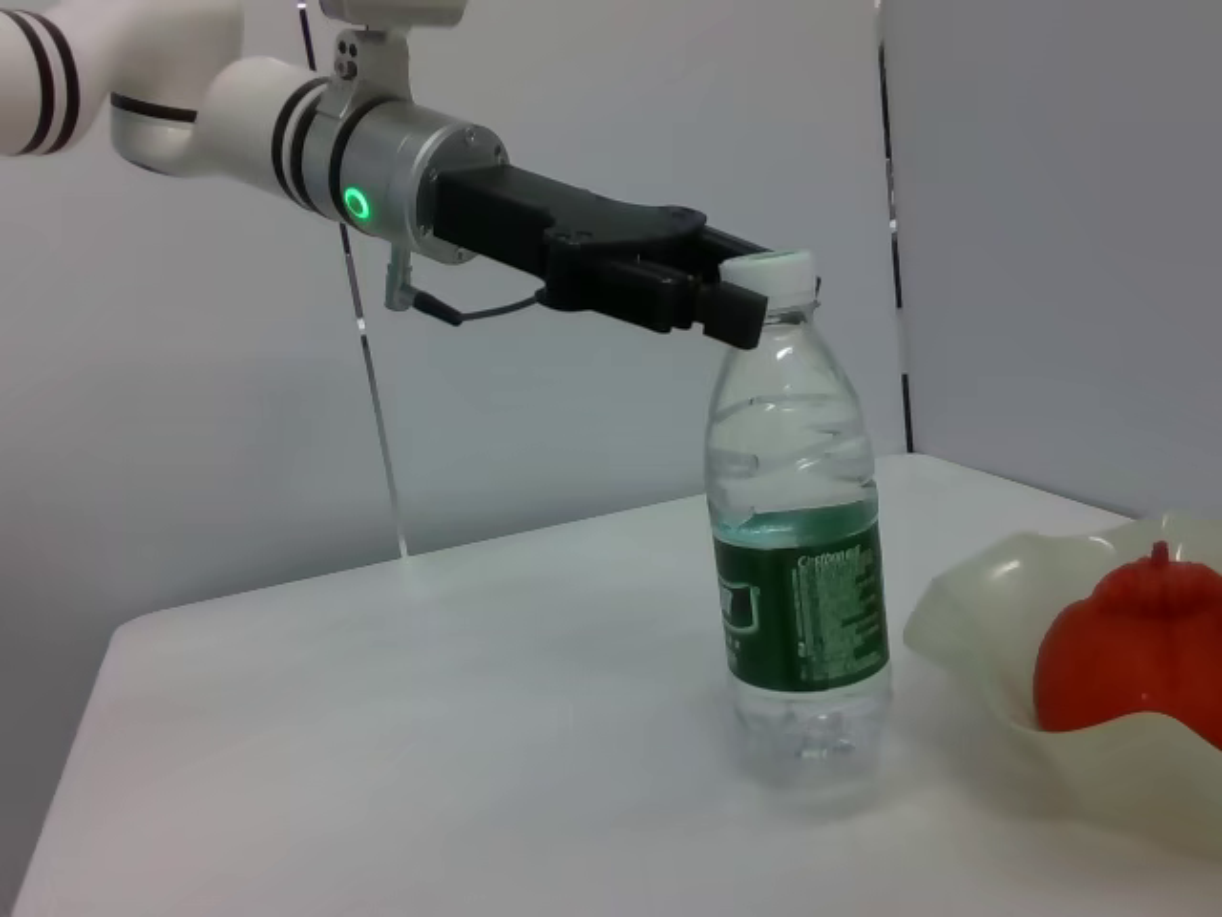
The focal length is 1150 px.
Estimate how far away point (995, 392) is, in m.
0.802
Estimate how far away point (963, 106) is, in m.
0.777
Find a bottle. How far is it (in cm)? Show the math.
Pixel: (787, 447)
Edge pixels: (768, 252), (821, 785)
Span in pixels = √((821 − 768)² + (785 − 252)²) = 536 px
Real span ≈ 20.2 cm
Distance from the camera = focal length × real span ÷ span in pixels = 1150 × 20.2 ÷ 536 = 43.3 cm
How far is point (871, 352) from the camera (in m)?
0.897
